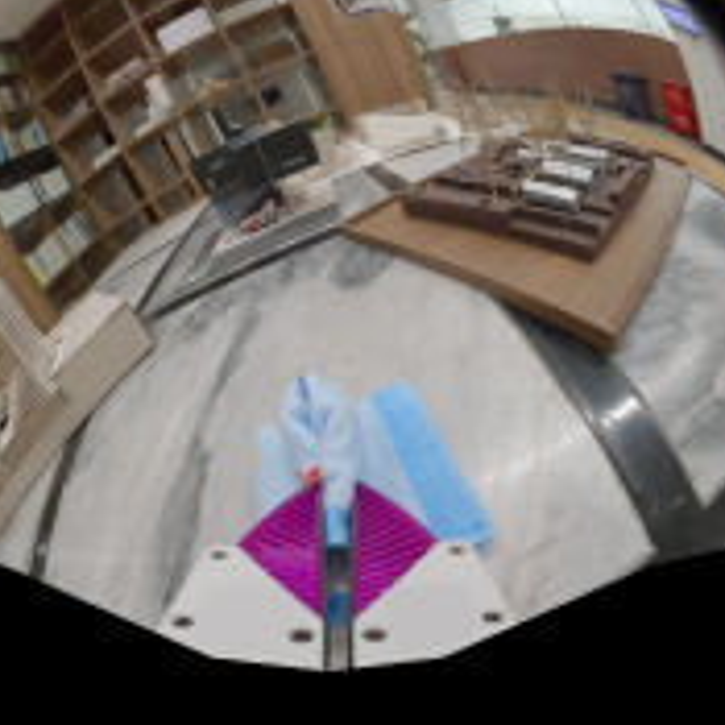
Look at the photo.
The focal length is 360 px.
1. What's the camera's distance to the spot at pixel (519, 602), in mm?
145mm.
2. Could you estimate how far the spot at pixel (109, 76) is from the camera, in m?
1.517m.
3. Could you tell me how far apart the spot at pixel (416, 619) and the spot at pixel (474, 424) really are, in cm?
18.3cm.
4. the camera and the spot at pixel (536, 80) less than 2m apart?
Nope.
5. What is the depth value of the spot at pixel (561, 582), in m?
0.143m.
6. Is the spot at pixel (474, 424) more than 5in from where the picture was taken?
Yep.
